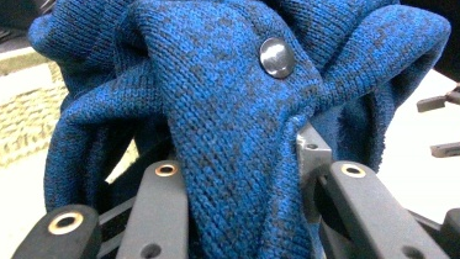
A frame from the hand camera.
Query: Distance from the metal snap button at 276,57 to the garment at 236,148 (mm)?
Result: 30
